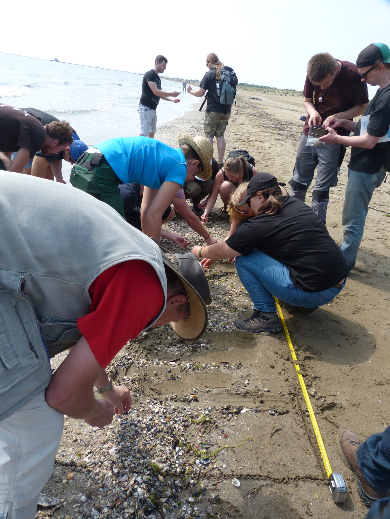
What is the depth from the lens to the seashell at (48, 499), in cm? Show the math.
Edge pixels: (38, 497), (58, 504)
Physical size across the view ≈ 10.1 cm
Size in pixels = √((58 - 38)² + (504 - 497)²) = 21 px
Focal length ≈ 340 px
Depth = focal length × physical size / size in pixels = 340 × 10.1 / 21 = 163.5 cm
